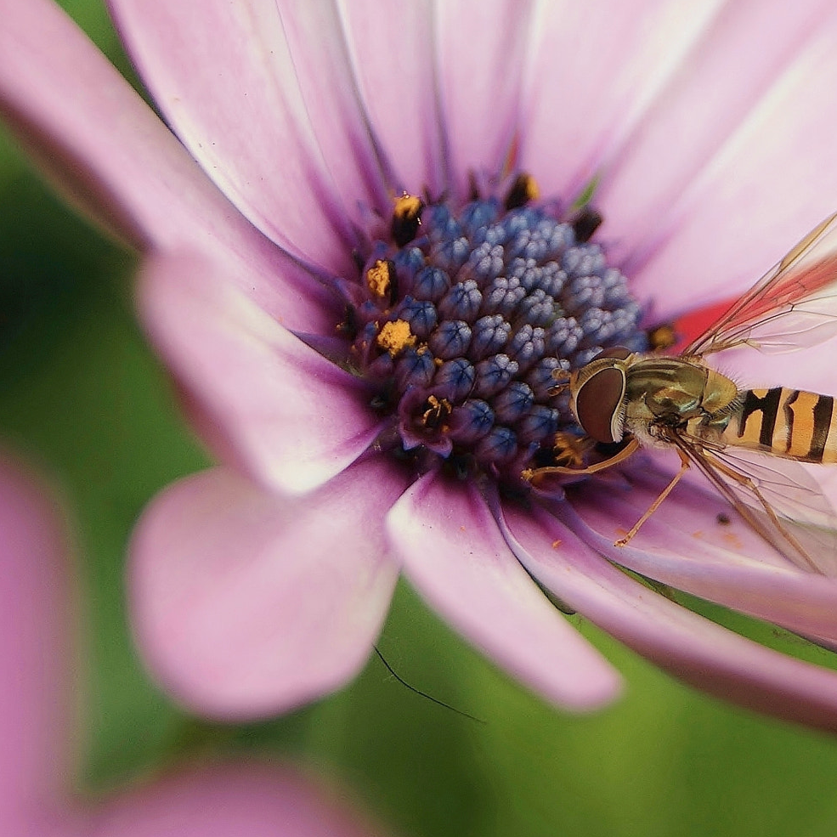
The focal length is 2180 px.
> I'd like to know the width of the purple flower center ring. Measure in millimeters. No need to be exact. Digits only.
10
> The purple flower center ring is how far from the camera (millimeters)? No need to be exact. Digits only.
71
